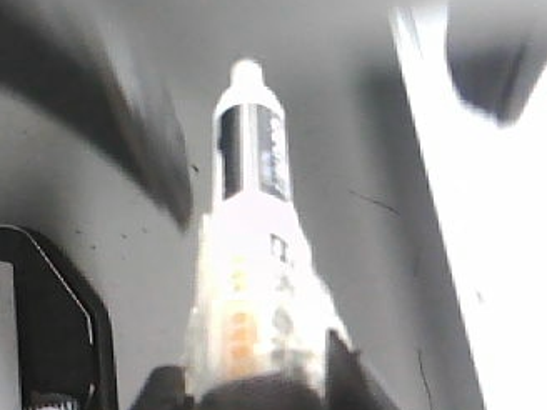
(1) What's the camera's distance to the marker near (255, 264)? Use m. Reply in plain English.
Solution: That's 0.124 m.
(2) Find the distance between the spot at pixel (120, 165) and the camera. Use m. Reply in plain English.
Solution: It's about 0.151 m away.
(3) Given the spot at pixel (524, 269) and the spot at pixel (364, 257), return the one farther from the camera. Reply in plain English.
Solution: The spot at pixel (364, 257), it's more distant.
(4) Please tell me whether the spot at pixel (389, 215) or the spot at pixel (491, 289) is farther from the camera. Reply in plain English.
Solution: The farther one is the spot at pixel (389, 215).
